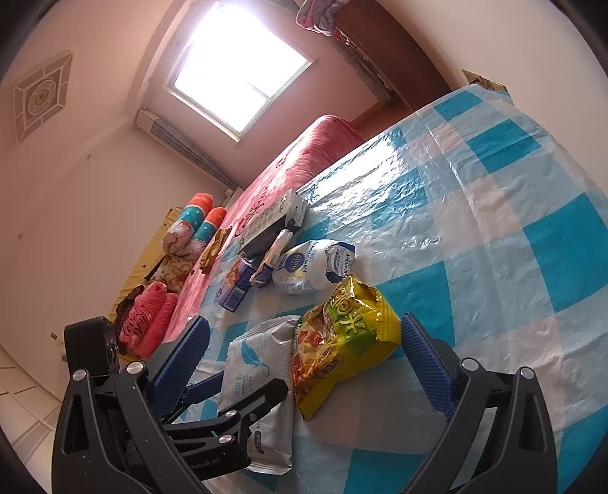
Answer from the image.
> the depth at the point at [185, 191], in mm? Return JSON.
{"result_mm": 2832}
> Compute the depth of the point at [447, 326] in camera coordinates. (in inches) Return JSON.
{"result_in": 4.1}
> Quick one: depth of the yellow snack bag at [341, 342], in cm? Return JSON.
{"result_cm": 11.2}
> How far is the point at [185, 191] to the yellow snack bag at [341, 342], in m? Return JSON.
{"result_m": 3.312}
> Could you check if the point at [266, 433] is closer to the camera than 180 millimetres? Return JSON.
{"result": true}
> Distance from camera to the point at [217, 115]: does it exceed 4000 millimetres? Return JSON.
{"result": false}
